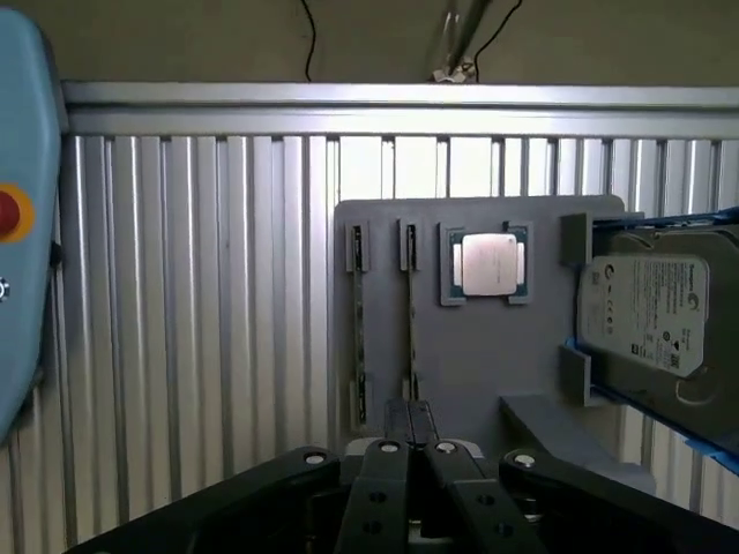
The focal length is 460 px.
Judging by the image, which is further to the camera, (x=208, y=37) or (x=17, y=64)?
(x=208, y=37)

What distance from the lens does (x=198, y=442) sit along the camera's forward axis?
1.105 feet

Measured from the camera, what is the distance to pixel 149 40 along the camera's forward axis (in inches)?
45.61

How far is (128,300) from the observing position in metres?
0.331

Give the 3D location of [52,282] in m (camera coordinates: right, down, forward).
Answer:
(-0.230, 0.000, 0.328)

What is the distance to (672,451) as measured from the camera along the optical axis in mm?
346

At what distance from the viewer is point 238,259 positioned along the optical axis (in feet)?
1.085

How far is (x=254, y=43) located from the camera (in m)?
1.157

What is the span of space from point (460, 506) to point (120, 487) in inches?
13.66

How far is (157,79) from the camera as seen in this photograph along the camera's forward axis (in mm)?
1167

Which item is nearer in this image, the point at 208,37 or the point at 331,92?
the point at 331,92

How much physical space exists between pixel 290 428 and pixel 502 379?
16.1 centimetres

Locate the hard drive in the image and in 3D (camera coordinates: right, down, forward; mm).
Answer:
(652,307), at (152, 13, 240)

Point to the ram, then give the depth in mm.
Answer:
[411, 312], 321 mm

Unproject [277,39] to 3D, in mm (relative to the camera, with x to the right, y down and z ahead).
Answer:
(-232, -622, 1155)

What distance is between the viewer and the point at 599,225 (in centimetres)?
29.2

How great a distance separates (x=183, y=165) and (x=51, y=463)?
0.243 meters

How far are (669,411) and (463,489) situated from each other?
0.200 metres

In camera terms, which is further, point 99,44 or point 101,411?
point 99,44
